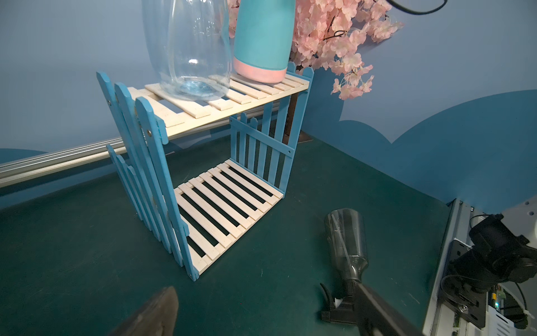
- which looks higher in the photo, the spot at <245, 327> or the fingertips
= the fingertips
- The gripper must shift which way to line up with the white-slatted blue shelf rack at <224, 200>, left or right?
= left
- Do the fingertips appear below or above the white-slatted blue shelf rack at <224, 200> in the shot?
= below
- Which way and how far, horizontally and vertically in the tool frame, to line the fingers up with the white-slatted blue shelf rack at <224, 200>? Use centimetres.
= 9.8 to the left / 16.0 down
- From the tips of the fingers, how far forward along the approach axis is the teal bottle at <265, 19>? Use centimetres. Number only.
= 22.0
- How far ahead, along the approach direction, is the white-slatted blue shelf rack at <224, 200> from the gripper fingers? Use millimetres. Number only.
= 319
